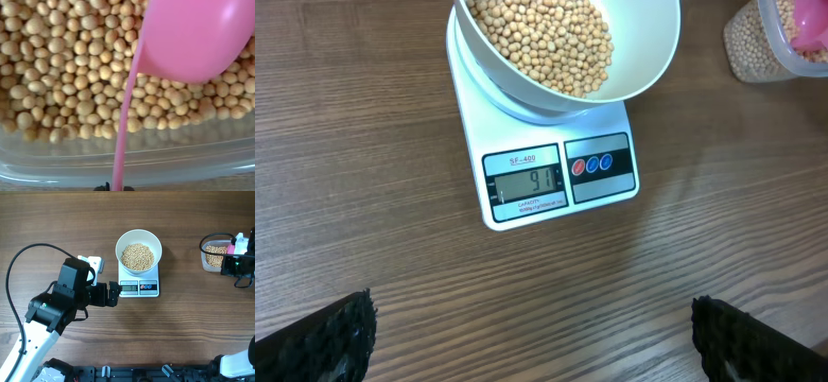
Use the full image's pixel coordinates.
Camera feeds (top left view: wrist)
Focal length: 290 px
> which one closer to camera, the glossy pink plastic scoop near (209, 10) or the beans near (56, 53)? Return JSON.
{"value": "glossy pink plastic scoop"}
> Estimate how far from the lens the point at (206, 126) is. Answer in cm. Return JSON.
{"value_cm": 13.0}
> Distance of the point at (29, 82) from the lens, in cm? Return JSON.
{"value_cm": 13.2}
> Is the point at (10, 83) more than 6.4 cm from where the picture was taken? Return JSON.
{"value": true}
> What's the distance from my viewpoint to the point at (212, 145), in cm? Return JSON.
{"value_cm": 11.4}
